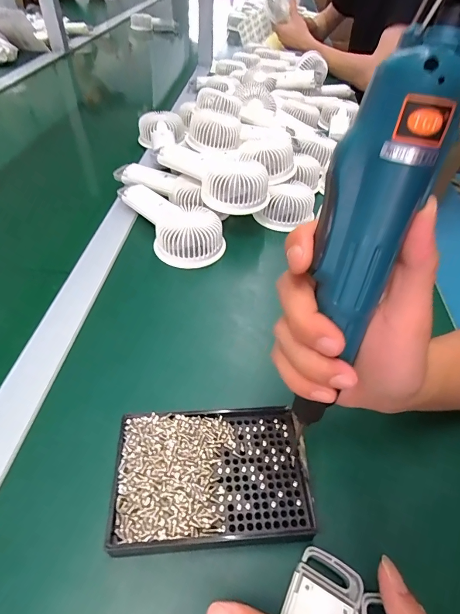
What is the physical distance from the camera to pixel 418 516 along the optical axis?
11.80 inches

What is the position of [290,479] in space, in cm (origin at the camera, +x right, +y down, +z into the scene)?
(4.4, 12.7, 25.4)

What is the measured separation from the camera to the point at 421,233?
0.163m

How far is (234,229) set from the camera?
1.583 feet

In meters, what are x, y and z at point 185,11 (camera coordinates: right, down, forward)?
(-0.277, -1.825, 2.137)

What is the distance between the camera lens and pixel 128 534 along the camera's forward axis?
223 mm

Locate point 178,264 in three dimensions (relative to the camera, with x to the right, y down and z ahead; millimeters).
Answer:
(-63, -51, 420)

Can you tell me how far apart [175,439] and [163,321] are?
0.727 feet

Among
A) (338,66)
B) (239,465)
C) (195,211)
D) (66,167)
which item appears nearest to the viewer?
(239,465)

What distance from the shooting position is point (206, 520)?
230 millimetres

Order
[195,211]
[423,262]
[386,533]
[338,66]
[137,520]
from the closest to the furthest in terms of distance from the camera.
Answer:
[423,262]
[137,520]
[386,533]
[195,211]
[338,66]

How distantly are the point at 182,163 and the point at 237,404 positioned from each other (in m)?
0.344

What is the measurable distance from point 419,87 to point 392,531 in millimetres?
334

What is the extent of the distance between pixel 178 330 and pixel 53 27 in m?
1.020

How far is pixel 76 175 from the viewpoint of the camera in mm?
1225

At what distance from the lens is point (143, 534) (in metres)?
0.221

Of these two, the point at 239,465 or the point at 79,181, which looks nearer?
the point at 239,465

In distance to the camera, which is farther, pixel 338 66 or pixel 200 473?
pixel 338 66

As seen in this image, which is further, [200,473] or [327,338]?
[200,473]

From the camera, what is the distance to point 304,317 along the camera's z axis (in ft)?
0.597

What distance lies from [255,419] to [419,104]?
9.18 inches

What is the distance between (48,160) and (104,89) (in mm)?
1013

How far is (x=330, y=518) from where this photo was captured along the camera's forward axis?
1.036 ft
